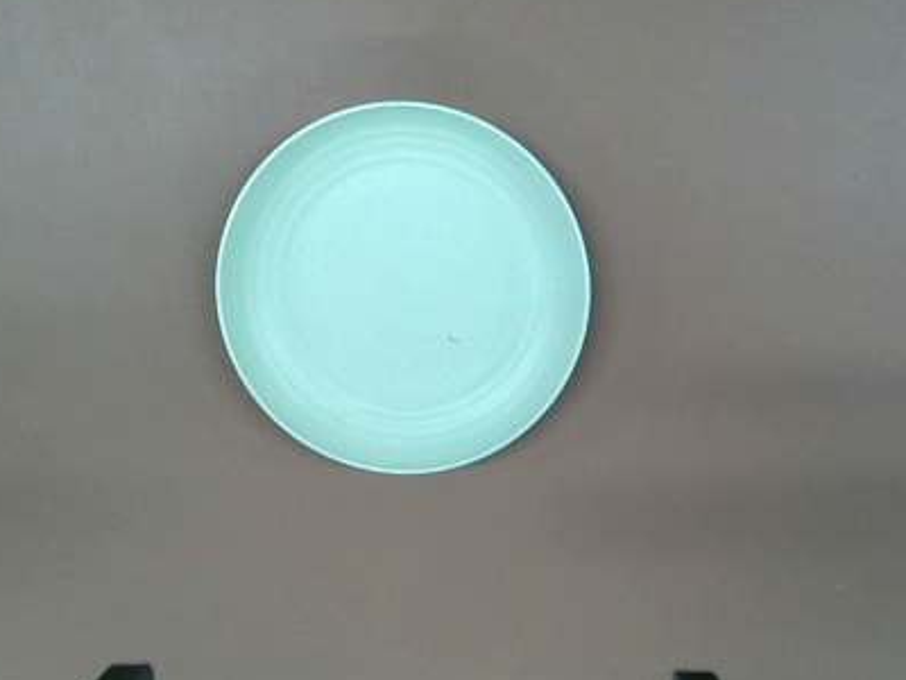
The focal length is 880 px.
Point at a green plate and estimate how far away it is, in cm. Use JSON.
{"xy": [406, 264], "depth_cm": 54.5}
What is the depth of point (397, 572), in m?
0.60
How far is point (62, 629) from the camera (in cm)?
60.7
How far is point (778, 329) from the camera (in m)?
0.56
